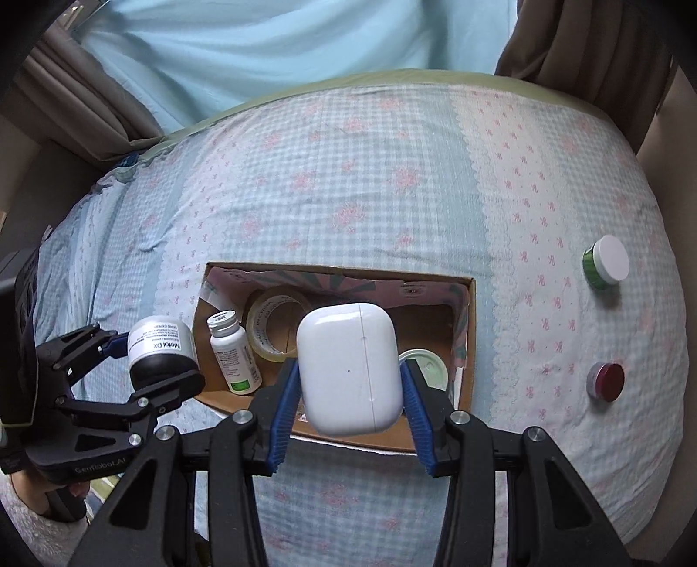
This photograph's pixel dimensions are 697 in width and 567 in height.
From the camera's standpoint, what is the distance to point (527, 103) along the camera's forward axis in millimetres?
329

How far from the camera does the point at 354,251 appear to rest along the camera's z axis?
1.147ft

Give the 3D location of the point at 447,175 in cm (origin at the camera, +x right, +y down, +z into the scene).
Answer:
(14.3, -17.6, 34.1)

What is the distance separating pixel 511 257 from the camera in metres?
0.295

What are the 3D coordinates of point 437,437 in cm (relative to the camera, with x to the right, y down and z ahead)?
(2.6, 4.1, 6.7)

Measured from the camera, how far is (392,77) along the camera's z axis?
415 millimetres

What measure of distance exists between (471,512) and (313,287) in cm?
28.7

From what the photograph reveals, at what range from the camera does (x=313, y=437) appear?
8.76 inches

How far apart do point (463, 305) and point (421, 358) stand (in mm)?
69

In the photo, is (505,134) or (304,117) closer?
(505,134)

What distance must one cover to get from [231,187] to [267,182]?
8.2 cm

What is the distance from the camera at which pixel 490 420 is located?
261 mm

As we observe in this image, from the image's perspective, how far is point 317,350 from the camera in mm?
93

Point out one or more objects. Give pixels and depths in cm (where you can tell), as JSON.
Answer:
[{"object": "blue checked floral sheet", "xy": [370, 183], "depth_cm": 36.6}, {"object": "small red-lidded tin", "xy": [606, 380]}, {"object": "white lid", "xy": [608, 262]}, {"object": "white earbud case", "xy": [351, 369], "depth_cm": 8.9}, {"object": "white pill bottle", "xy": [233, 353], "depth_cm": 28.7}]

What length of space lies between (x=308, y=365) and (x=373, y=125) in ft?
1.447

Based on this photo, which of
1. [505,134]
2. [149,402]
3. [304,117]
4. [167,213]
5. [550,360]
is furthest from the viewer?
[167,213]

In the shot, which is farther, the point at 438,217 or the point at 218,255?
the point at 218,255

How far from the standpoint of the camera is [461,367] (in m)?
0.222
